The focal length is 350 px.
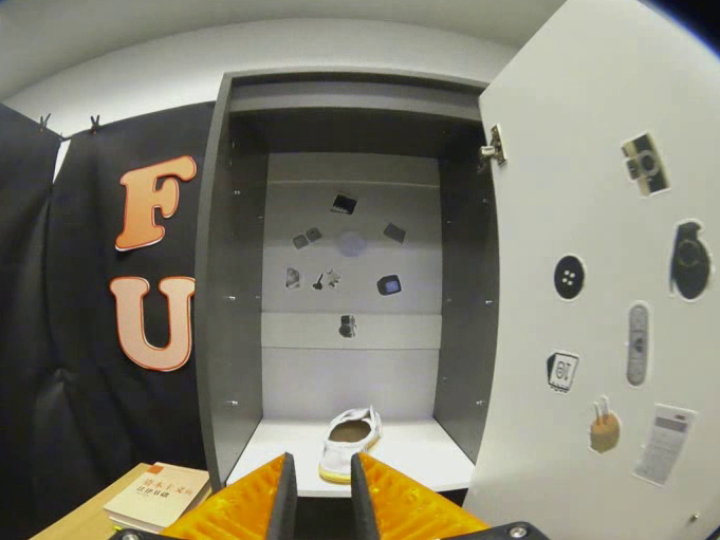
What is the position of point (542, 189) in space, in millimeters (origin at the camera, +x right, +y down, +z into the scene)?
(169, -89, 282)

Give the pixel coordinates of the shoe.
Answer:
(350,442)

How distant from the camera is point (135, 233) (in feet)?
2.689

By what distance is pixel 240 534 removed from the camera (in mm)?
66

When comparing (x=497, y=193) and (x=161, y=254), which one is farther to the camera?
(x=161, y=254)

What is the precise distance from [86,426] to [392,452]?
92.7 centimetres

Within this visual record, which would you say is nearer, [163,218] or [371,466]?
[371,466]

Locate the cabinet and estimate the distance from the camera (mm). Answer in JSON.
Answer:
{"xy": [232, 268], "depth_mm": 432}

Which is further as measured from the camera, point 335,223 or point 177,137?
point 177,137

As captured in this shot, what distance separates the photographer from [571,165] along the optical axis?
9.32 inches

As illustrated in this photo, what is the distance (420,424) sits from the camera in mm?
569

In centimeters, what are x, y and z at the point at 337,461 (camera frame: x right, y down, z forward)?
(-2.3, 27.2, 37.0)

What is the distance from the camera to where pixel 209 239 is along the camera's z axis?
1.133ft

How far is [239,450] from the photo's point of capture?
0.398 metres

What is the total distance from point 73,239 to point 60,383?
1.674 ft

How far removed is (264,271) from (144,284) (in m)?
0.433

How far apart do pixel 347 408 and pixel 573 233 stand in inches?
20.73

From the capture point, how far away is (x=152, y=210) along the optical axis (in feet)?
2.726

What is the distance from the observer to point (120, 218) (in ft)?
2.713
